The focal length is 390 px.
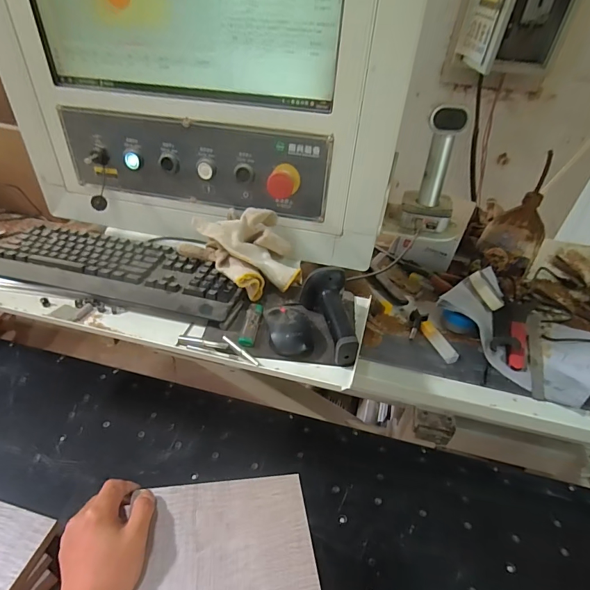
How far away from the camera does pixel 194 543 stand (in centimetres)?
37.8

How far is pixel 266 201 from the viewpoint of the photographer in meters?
0.666

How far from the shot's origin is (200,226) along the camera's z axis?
0.636 metres

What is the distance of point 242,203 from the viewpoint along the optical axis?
67.5 centimetres

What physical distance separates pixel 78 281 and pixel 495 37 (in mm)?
1807

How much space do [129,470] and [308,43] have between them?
669mm

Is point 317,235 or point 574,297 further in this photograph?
point 574,297

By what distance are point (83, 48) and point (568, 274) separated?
1.051 metres

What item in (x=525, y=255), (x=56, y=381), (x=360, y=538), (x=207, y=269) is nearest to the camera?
(x=360, y=538)

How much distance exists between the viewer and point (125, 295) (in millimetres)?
604

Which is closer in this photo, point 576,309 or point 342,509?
point 342,509

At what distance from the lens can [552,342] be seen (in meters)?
0.747

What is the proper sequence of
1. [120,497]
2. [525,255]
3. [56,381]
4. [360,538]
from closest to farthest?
[120,497], [360,538], [56,381], [525,255]

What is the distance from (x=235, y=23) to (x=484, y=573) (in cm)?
82.6

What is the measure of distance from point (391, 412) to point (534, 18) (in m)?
1.876

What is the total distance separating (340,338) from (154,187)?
0.428 meters

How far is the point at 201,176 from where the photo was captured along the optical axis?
661mm

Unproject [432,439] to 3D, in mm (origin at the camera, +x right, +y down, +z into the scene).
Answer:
(352, 377, 977)

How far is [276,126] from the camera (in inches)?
24.14

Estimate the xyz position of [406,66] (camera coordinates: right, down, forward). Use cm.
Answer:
(13.1, -26.4, 53.0)

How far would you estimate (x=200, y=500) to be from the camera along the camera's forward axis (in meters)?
0.418

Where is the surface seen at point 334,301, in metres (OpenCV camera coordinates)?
(0.055, 0.014, 0.566)

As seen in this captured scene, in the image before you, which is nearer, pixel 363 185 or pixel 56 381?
pixel 363 185
